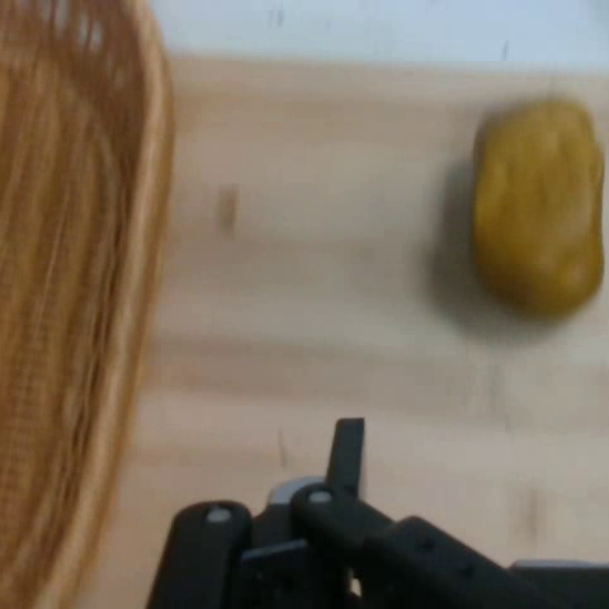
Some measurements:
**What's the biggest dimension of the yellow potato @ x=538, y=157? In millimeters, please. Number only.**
88

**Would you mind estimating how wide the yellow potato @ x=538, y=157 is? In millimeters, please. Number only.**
50

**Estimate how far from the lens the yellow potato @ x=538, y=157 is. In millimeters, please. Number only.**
314

